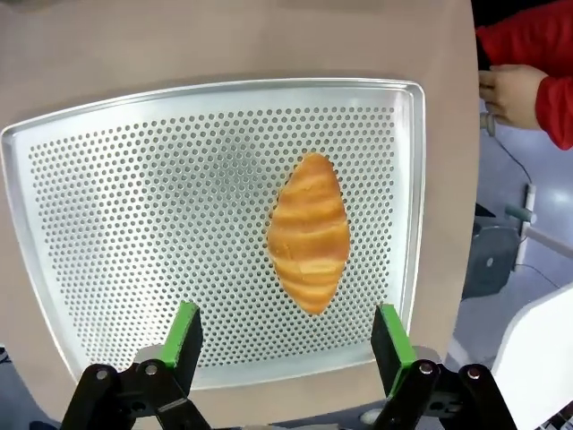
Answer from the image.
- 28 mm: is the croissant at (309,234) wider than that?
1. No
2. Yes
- 2. Yes
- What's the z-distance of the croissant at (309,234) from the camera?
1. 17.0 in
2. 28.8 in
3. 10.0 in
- 3. 10.0 in
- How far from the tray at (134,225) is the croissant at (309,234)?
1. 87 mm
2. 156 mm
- 2. 156 mm
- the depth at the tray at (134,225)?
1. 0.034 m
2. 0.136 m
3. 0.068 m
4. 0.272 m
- 4. 0.272 m
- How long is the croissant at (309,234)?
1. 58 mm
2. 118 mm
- 2. 118 mm
